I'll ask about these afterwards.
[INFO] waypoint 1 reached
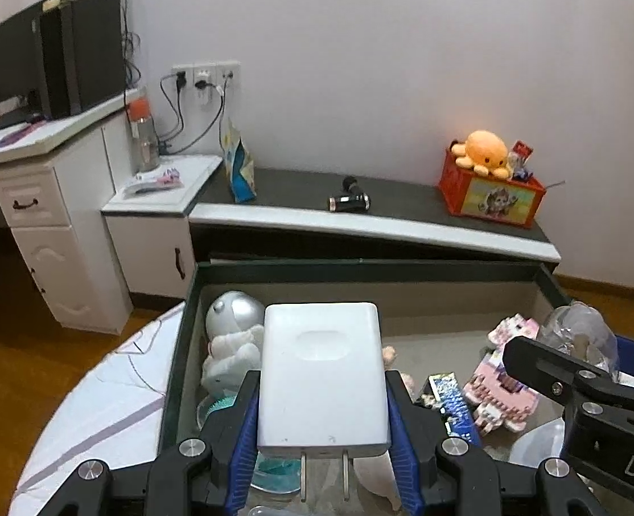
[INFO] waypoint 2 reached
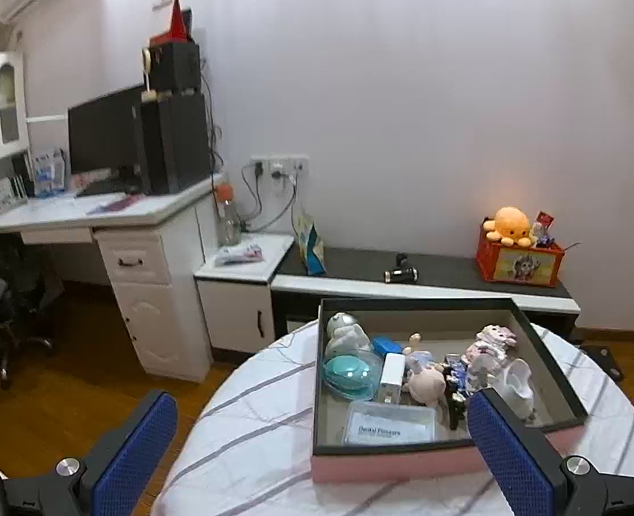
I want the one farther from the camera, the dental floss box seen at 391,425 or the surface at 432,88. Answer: The surface at 432,88.
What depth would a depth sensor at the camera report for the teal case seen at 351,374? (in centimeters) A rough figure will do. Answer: 37 centimeters.
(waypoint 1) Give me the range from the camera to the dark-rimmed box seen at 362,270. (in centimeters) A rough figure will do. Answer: 25 centimeters.
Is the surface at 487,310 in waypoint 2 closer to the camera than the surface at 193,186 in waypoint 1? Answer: Yes.
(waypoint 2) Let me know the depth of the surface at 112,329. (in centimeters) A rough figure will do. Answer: 165 centimeters.
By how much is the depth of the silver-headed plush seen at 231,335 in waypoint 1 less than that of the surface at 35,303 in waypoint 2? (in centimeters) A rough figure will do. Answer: 115 centimeters.
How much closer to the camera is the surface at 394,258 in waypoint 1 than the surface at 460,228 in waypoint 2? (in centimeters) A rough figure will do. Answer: 40 centimeters.
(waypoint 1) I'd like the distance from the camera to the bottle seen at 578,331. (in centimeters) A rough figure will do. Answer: 14 centimeters.
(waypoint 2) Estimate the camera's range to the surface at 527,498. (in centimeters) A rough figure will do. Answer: 6 centimeters.
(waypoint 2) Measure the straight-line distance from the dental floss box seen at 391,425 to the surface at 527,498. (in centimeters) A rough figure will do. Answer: 26 centimeters.
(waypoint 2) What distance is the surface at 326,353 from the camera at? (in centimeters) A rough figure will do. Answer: 41 centimeters.
